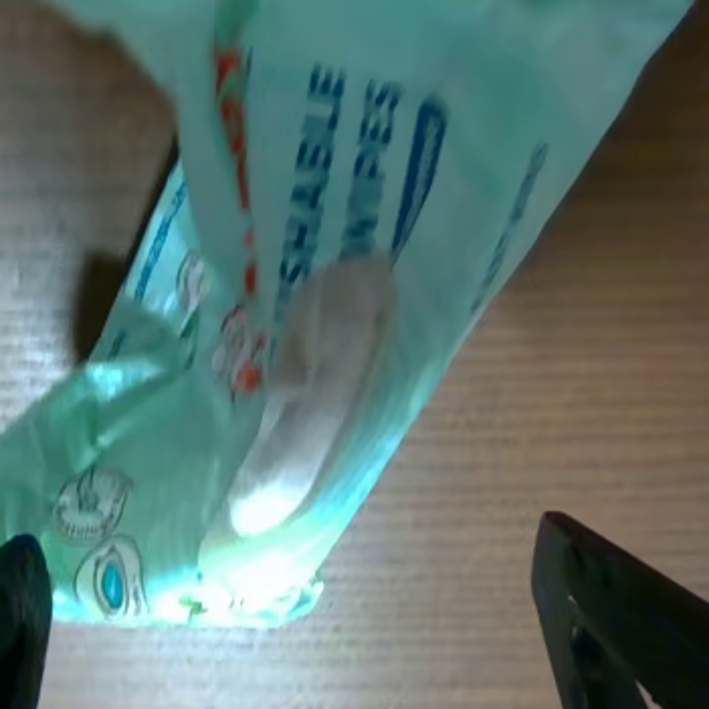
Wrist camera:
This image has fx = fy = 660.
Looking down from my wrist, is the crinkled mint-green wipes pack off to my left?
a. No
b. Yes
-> a.
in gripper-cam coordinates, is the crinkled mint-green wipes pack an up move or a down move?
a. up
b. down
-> a.
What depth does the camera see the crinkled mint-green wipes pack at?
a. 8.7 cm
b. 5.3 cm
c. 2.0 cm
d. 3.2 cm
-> a.
